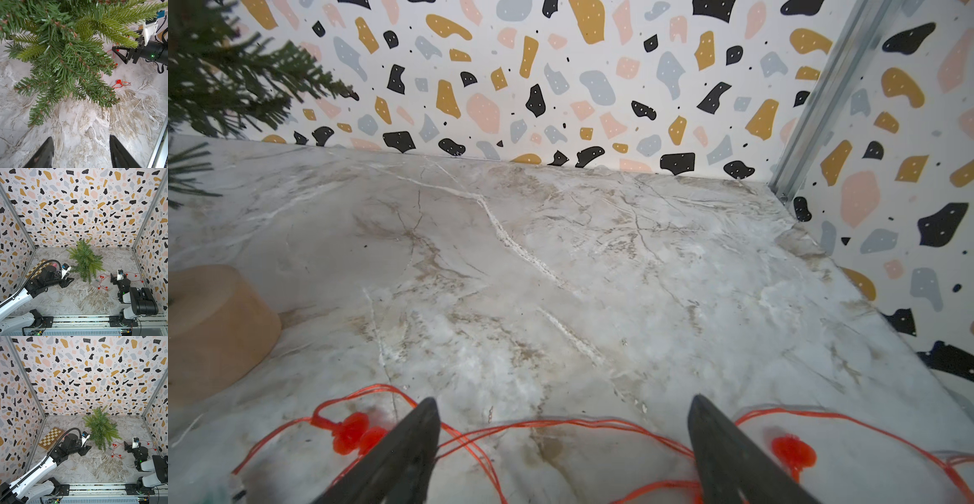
Which object lies further away from the lens, the spot at x=554, y=39 or the spot at x=667, y=285? -> The spot at x=554, y=39.
checking depth order, the spot at x=451, y=74 or the spot at x=513, y=435 nearer the camera? -> The spot at x=513, y=435.
Give me the depth of the spot at x=636, y=280. -> 27.0 cm.
in the picture how much farther away the spot at x=778, y=157 is than the spot at x=365, y=352 -> 24.7 cm.
Measure the straight-line distance from the spot at x=554, y=39 to the spot at x=513, y=435. -> 45.2 cm.
distance from the spot at x=636, y=280 to the spot at x=365, y=352? -> 22.9 cm.
Can you measure the spot at x=451, y=74 to the spot at x=778, y=157? -> 53.9 cm.
